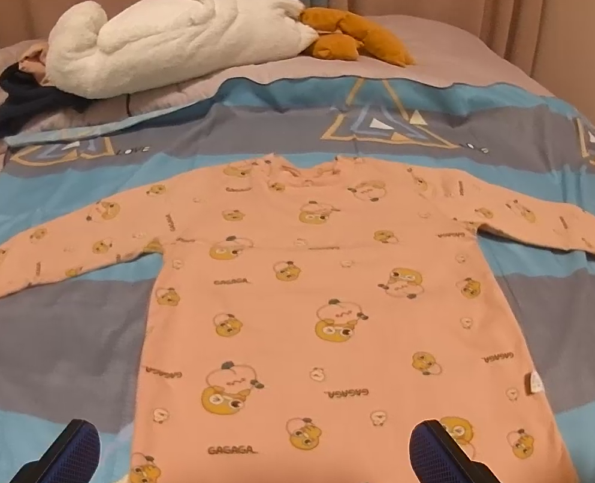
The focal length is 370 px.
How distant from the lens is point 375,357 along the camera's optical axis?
0.283m

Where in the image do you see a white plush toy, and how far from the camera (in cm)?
[169,44], 54.4 cm

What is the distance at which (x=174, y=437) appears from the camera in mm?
222

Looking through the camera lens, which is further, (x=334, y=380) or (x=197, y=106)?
(x=197, y=106)

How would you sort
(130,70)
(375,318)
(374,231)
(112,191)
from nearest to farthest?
1. (375,318)
2. (374,231)
3. (112,191)
4. (130,70)

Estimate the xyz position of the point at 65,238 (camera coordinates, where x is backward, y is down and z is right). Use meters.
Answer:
(-0.390, -0.016, -0.281)

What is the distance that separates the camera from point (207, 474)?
0.204 m

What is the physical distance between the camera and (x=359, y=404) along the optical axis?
0.252 metres

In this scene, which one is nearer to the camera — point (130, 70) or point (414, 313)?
point (414, 313)

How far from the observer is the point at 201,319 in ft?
0.998

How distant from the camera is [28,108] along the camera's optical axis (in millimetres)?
567

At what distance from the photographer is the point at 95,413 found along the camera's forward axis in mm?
233

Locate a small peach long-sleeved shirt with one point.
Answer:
(319, 319)

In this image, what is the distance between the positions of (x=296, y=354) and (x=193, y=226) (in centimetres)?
19.5

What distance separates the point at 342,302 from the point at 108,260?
0.823ft

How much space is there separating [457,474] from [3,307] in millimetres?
432

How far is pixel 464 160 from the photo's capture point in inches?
21.21

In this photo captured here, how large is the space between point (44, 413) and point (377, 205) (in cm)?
41.2

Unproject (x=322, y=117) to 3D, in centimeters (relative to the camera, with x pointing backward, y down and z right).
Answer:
(-61.9, -21.9, 4.6)
